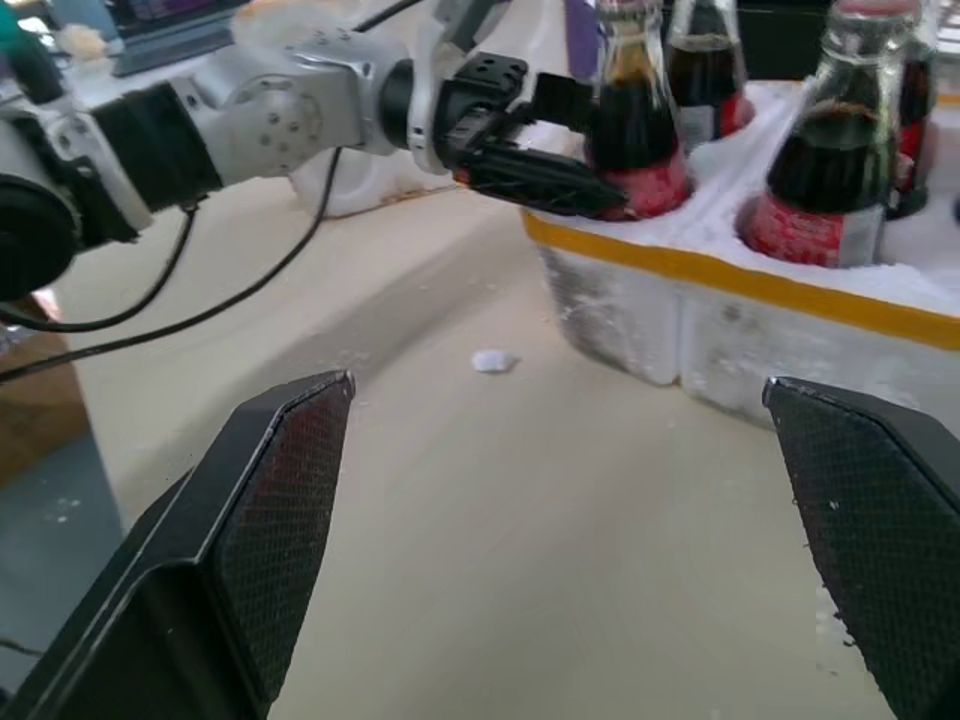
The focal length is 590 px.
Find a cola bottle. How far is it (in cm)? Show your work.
Position in the image: (635, 150)
Edge pixels: (593, 113), (672, 101)
Span in pixels = √((672 − 593)² + (113 − 101)²) = 80 px
Real span ≈ 3.7 cm
Depth = focal length × real span ÷ span in pixels = 590 × 3.7 ÷ 80 = 27.3 cm
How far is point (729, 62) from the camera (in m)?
0.308
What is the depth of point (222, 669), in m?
0.062
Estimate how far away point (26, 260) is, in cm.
25.2
